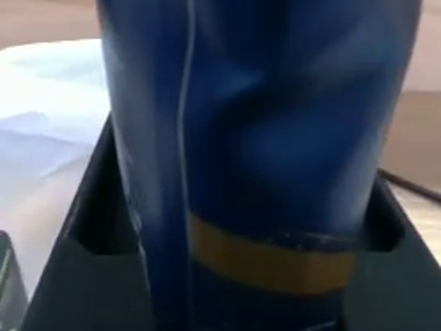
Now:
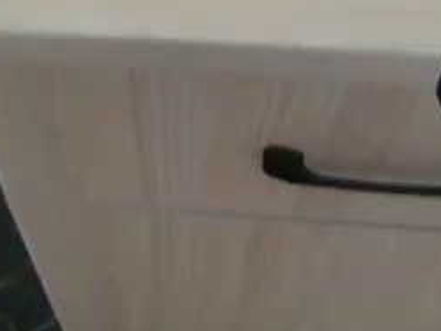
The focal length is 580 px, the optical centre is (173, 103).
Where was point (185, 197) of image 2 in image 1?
out of view
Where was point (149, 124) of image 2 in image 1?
out of view
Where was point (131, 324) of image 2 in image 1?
out of view
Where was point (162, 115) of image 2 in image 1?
out of view
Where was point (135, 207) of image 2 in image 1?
out of view
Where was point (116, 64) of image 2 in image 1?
out of view
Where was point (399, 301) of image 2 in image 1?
out of view
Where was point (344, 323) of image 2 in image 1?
out of view
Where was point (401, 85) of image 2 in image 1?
out of view
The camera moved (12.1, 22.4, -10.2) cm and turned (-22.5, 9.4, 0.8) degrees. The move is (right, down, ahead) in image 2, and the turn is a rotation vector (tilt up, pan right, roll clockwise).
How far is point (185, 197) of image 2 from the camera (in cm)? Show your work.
Match in image 1: out of view, so can't triangulate
Depth: about 33.7 cm
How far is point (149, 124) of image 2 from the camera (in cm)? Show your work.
Match in image 1: out of view, so can't triangulate
Depth: about 28.2 cm
